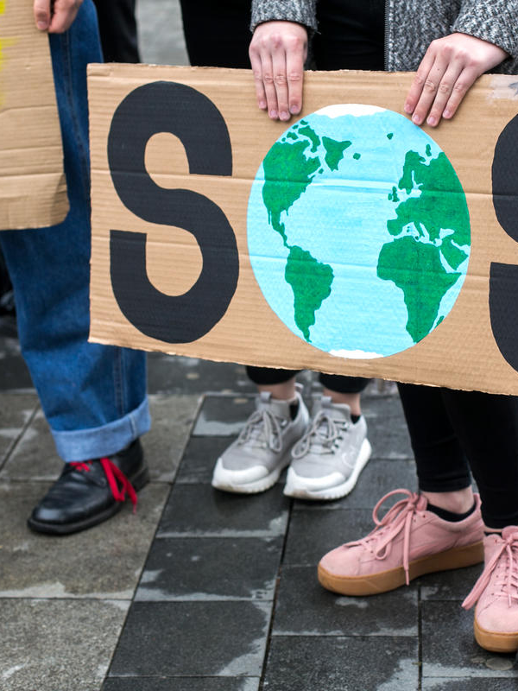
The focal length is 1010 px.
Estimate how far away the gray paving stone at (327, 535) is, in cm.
244.1
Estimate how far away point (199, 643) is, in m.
2.088
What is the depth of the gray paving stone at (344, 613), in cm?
215.6
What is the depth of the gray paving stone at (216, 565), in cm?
232.0
